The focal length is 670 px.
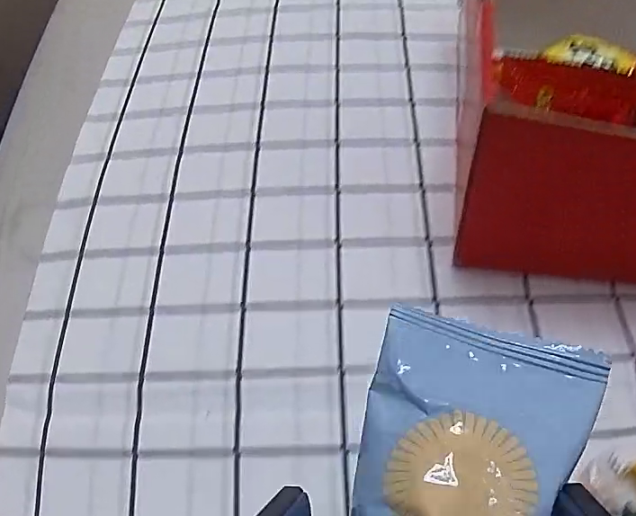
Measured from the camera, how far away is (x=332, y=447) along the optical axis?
289 millimetres

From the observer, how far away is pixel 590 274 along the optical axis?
0.332 metres

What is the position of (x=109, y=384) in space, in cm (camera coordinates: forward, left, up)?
(31.5, 10.3, -5.9)

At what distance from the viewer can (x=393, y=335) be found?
0.168 m

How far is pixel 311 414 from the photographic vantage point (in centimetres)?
30.0

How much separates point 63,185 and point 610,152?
1.026 feet

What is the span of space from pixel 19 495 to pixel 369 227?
0.743 ft

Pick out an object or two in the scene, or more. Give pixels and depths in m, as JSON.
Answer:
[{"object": "light blue cookie packet", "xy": [467, 461], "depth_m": 0.142}, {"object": "desk", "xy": [260, 191], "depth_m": 0.386}]

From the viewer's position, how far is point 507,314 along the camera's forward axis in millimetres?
327

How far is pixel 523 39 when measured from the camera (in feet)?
1.486

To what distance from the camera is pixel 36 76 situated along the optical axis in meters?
0.479

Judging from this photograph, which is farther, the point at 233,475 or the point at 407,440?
the point at 233,475

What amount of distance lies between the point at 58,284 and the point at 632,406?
30.6 cm

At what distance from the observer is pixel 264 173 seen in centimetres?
39.5

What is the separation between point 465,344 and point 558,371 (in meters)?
0.024

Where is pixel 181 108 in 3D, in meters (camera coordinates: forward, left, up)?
(0.438, 0.093, 0.100)

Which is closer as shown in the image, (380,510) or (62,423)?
(380,510)

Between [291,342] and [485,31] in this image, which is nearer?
[485,31]
